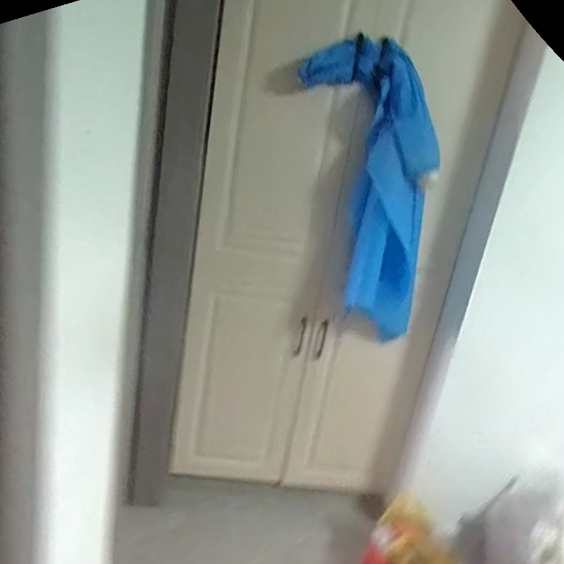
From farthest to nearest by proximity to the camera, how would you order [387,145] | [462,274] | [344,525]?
[344,525], [462,274], [387,145]

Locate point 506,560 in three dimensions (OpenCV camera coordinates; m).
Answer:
(0.487, 0.603, 1.141)

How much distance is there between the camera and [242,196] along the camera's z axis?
1504 millimetres

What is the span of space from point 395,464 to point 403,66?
4.078ft

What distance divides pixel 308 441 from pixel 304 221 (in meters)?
0.760

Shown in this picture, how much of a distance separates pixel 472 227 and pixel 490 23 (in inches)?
21.60

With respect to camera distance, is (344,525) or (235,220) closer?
(235,220)

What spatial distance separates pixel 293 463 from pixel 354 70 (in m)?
1.282

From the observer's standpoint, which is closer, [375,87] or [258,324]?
[375,87]

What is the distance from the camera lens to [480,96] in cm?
148.6

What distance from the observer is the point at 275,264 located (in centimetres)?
161.3

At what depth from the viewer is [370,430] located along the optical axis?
1.791 m

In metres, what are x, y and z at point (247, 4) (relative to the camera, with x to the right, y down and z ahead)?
(-0.092, -0.740, 1.405)

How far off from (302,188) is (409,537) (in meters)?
1.069

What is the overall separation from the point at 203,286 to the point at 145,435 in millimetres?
561

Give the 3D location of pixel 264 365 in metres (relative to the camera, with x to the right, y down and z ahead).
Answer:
(-0.057, 0.271, 1.715)

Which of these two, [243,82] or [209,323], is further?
[209,323]

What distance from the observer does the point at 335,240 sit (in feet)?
5.201

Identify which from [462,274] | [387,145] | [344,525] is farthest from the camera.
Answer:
[344,525]

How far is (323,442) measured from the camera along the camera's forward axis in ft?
5.943

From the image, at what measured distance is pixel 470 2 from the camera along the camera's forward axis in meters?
1.440

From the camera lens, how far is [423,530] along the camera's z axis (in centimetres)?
153.2

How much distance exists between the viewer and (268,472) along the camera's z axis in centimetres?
182.7
